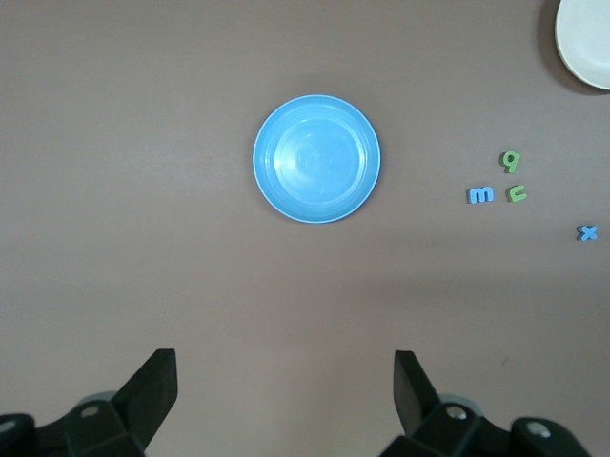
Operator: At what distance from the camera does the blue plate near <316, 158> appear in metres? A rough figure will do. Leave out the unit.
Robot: 0.59
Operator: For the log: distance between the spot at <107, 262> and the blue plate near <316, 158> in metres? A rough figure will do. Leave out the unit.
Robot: 0.39
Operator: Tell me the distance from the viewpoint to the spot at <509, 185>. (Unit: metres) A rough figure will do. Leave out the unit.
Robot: 0.60
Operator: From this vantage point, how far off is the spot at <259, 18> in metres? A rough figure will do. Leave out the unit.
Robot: 0.58
